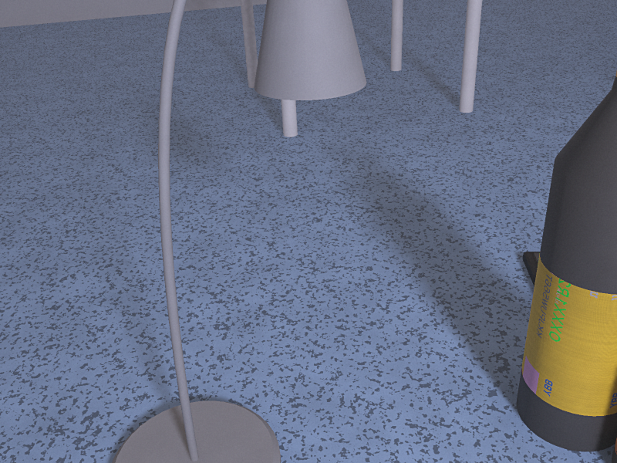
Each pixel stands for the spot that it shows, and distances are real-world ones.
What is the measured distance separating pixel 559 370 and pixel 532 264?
10.60 inches

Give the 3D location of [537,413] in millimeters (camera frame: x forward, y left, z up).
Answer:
(506, -190, -151)

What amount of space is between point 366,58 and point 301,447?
4.600 ft

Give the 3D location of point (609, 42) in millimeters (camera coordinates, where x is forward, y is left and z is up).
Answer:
(1762, -870, 545)

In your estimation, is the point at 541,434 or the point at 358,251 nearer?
the point at 541,434

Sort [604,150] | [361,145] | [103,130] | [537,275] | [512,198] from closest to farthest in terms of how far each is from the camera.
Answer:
[604,150]
[537,275]
[512,198]
[361,145]
[103,130]

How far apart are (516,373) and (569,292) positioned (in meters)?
0.17

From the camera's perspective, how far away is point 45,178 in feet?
3.48

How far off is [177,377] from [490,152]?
79.1 cm

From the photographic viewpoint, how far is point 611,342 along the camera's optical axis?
444 millimetres

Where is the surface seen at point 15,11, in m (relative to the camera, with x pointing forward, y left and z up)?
(2.482, 1.190, 0.892)

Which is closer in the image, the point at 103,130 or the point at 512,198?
the point at 512,198

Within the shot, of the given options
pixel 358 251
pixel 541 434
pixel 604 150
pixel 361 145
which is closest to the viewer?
pixel 604 150

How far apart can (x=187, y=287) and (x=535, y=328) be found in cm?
41.4

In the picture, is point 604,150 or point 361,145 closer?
point 604,150

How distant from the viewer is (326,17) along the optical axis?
40.2cm

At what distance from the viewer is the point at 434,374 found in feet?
1.92

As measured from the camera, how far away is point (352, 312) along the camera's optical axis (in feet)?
2.23

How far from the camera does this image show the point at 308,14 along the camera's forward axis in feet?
1.31

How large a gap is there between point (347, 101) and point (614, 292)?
3.339 feet

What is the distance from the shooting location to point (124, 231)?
2.870ft

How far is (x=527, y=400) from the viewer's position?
51.5cm

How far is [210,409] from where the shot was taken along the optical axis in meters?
0.53
